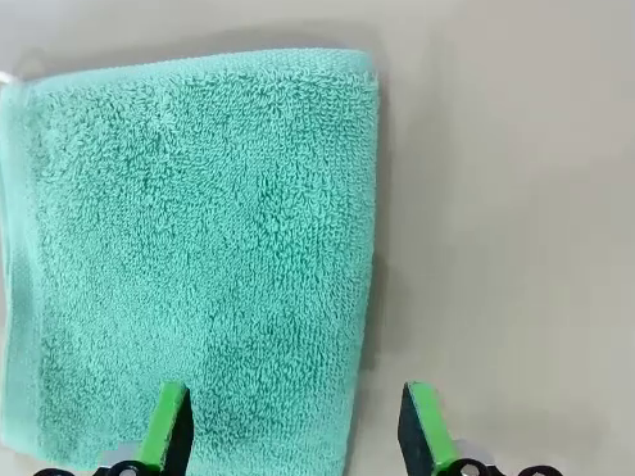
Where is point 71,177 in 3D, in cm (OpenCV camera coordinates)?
(-9.5, -2.5, 16.3)

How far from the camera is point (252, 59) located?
0.14m

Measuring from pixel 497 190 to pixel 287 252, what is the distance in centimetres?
7.3

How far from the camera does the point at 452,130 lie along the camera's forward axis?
0.15 metres

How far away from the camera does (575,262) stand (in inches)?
5.79

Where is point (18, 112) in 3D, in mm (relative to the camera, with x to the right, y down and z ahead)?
(-120, -54, 158)

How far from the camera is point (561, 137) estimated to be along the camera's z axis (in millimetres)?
139

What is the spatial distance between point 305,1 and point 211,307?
4.46 inches

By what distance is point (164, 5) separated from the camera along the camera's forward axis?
0.16 meters

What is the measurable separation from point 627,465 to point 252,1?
245 millimetres

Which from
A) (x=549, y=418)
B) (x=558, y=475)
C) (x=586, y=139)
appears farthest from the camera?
(x=549, y=418)

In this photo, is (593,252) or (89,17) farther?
(89,17)

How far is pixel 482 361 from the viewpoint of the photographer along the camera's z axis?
16.3cm

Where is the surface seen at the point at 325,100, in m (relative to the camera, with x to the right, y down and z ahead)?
(0.003, -0.041, 0.134)

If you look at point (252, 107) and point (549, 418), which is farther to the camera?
point (549, 418)

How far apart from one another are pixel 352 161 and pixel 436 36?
5.3 centimetres

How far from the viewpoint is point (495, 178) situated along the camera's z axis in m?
0.15

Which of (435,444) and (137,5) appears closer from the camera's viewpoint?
(435,444)

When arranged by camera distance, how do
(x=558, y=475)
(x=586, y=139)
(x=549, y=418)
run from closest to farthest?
(x=558, y=475), (x=586, y=139), (x=549, y=418)

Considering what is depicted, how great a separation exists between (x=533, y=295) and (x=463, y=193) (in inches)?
1.76

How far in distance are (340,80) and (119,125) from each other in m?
0.08

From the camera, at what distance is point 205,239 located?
0.15 meters

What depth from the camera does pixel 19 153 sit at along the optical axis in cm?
16.5
